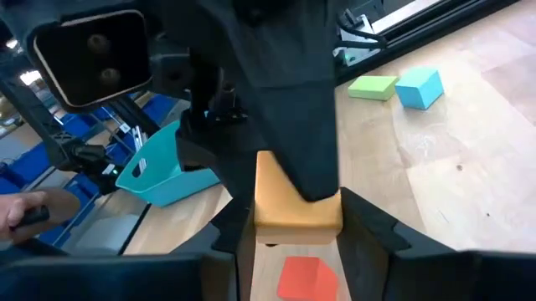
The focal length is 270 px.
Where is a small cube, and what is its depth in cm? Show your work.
Pixel: (420, 86)
Opposite edges: (406, 73), (434, 101)
Size in pixels = sqrt((434 - 406)**2 + (101 - 73)**2) = 40 px
Real size ~ 4.0 cm
Depth = focal length * real size / size in pixels = 270 * 4.0 / 40 = 27.0 cm
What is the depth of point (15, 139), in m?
2.571
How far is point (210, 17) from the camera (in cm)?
8.3
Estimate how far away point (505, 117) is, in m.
0.219
